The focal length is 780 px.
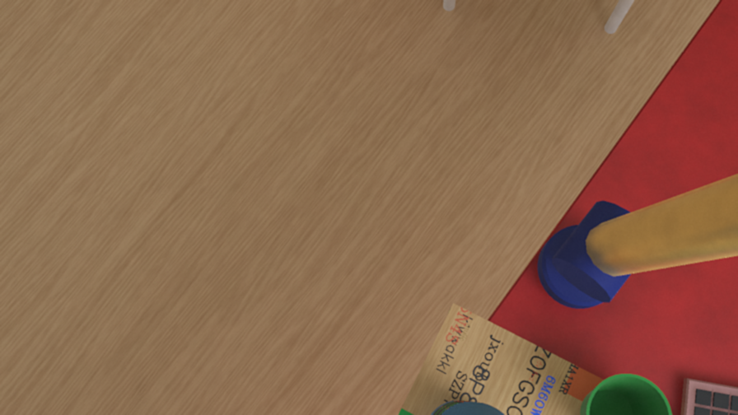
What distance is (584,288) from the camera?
2.627 feet

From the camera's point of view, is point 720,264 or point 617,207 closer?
point 617,207

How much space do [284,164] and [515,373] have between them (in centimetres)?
100.5

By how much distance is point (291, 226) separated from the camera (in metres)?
1.739

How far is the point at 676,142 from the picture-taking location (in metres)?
0.936

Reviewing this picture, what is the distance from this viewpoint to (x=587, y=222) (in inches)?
30.79

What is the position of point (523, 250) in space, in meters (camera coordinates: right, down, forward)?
(0.338, 0.095, 1.709)

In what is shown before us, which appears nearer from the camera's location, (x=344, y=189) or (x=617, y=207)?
(x=617, y=207)

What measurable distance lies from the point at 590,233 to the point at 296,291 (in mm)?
1022

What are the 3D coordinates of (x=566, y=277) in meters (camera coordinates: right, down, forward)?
(0.205, 0.072, 0.812)

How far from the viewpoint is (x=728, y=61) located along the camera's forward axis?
3.142 feet

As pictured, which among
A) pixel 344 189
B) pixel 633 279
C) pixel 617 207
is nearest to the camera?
pixel 617 207

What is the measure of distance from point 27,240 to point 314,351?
0.693 meters

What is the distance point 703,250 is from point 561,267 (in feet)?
0.804

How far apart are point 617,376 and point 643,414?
0.077 m

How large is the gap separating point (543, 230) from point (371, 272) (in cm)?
38.8

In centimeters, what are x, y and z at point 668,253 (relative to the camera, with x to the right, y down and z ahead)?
(23.2, 3.5, 60.4)

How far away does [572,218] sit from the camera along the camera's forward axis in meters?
0.918

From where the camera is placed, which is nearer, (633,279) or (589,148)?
(633,279)

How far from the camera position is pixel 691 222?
0.549 metres

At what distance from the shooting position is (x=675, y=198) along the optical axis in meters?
0.597

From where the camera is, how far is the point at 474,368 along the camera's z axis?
0.880 metres

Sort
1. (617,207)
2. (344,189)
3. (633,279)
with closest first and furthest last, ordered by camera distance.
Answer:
(617,207) < (633,279) < (344,189)
